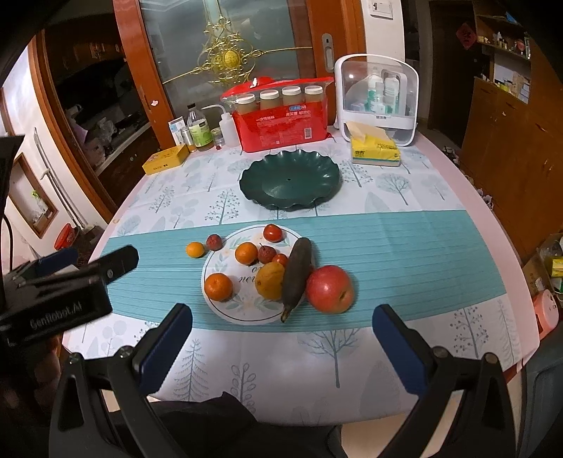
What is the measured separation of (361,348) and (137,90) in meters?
1.138

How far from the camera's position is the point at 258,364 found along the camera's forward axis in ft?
0.880

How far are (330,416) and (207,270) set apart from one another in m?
0.321

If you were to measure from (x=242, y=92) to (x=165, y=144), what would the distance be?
21.47 inches

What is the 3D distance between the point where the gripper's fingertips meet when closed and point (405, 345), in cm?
7.6

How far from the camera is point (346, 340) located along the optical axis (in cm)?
27.3

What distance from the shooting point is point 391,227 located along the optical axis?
15.24 inches

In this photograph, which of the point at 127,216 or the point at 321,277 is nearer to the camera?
the point at 321,277

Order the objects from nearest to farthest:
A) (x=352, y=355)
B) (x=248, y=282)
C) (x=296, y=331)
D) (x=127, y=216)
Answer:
(x=352, y=355) < (x=296, y=331) < (x=248, y=282) < (x=127, y=216)

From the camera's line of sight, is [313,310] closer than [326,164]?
Yes

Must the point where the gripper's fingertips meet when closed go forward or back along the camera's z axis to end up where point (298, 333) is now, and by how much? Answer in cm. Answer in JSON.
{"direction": "forward", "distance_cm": 16.2}

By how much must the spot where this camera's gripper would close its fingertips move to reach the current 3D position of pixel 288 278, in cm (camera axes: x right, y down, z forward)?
(0.8, 1.2, 16.1)

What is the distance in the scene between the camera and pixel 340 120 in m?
0.586

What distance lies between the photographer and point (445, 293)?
280 millimetres

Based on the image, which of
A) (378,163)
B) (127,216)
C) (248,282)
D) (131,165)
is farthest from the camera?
(131,165)

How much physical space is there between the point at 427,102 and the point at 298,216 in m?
3.510

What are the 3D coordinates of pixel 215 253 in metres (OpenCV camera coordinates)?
(-0.132, 0.022, 0.411)

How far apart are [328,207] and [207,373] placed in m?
0.386

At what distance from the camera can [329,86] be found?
24.31 inches

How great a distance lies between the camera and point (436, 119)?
7.408ft

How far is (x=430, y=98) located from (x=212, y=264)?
3.663m

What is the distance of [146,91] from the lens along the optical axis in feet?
1.972

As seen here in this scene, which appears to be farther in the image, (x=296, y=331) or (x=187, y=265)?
(x=187, y=265)

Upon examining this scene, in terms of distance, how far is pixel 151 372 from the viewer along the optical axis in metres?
0.066

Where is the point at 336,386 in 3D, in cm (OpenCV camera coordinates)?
(7.3, 19.1, 23.3)

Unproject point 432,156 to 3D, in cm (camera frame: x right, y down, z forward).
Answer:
(49.5, -28.2, 53.7)

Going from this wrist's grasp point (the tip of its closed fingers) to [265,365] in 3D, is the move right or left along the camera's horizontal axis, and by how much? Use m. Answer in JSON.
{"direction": "left", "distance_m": 0.024}
